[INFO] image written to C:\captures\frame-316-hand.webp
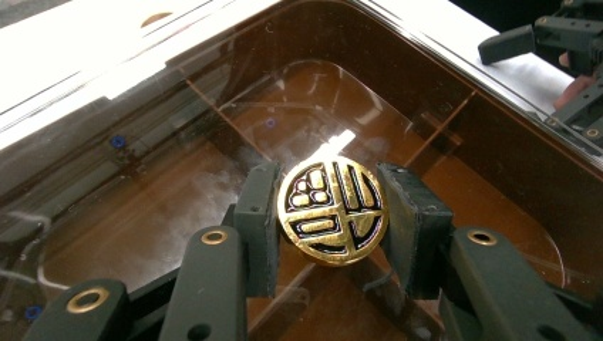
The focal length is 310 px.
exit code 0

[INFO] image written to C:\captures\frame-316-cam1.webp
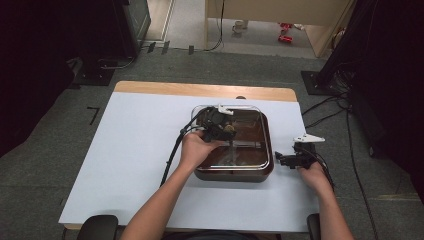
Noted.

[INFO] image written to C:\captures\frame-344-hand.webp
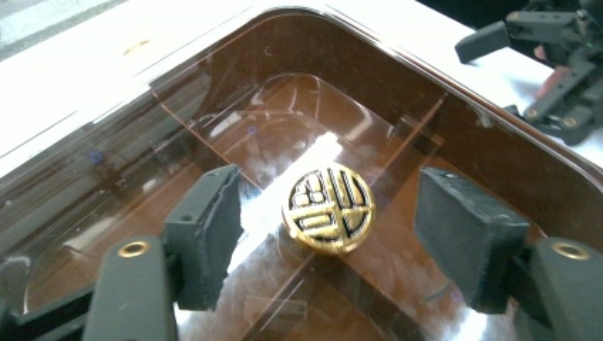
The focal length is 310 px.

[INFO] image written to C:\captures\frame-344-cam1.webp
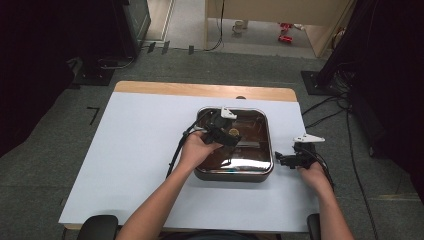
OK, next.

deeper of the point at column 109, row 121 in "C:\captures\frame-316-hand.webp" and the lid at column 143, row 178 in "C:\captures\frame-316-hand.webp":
the lid at column 143, row 178 in "C:\captures\frame-316-hand.webp"
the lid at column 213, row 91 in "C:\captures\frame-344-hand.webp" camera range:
213 mm
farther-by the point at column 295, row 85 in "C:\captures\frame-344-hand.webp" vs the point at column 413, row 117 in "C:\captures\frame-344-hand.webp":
36 mm
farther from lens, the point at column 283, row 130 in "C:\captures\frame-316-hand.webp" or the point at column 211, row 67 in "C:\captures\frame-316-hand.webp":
the point at column 283, row 130 in "C:\captures\frame-316-hand.webp"
